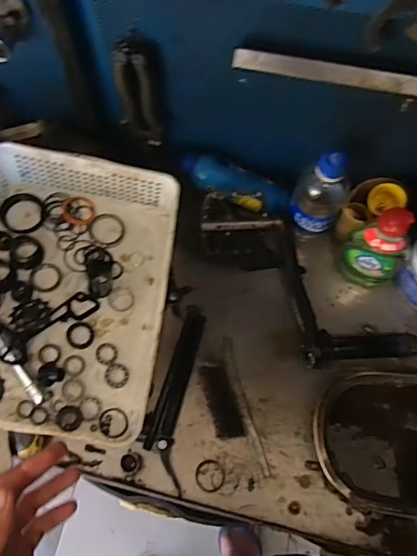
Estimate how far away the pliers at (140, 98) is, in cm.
55.6
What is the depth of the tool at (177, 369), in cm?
58.8
